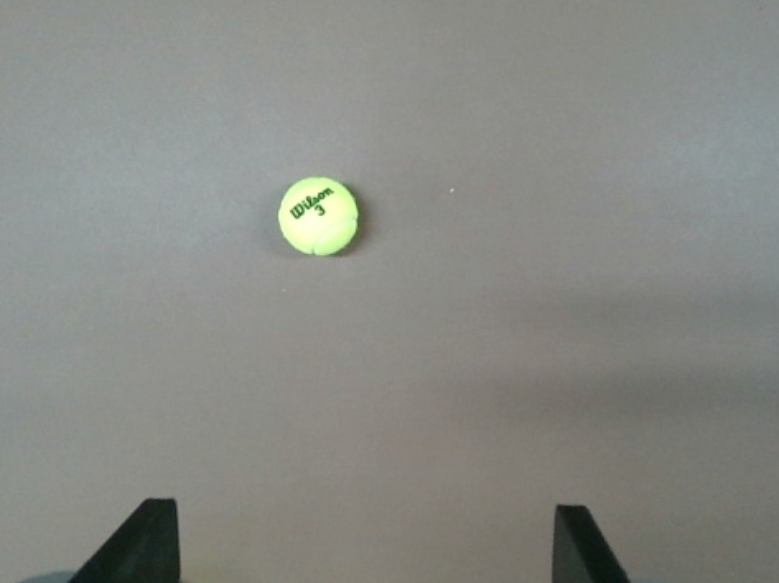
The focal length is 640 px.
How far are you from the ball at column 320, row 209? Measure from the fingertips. That's about 40.3 cm.
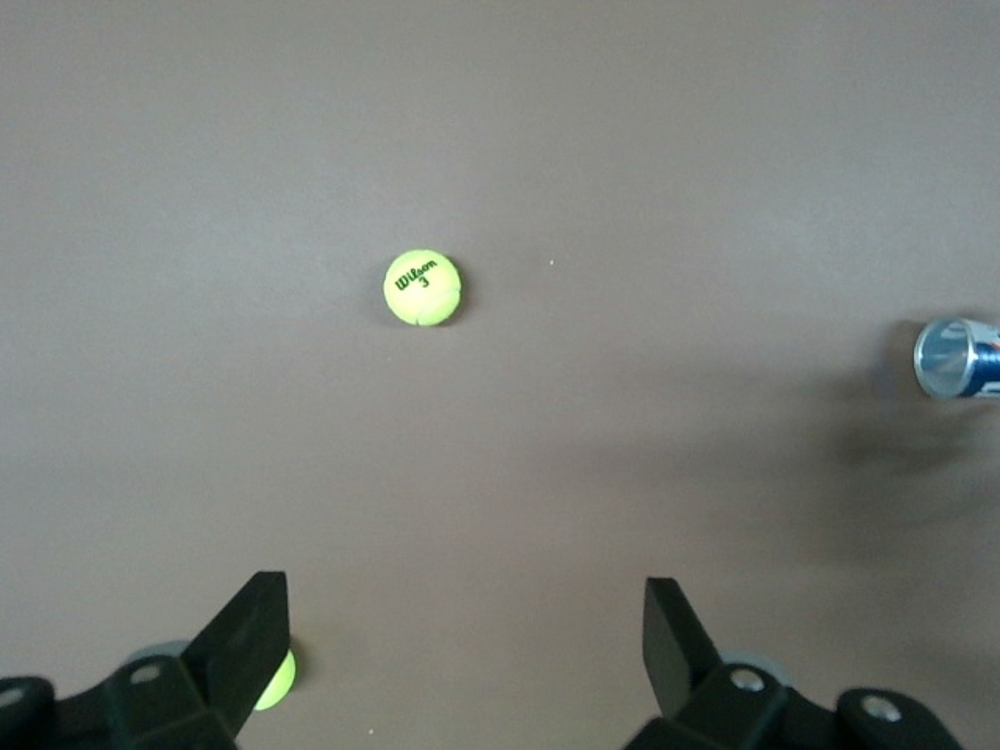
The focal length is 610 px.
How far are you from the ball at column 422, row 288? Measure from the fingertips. That's about 39.4 cm.
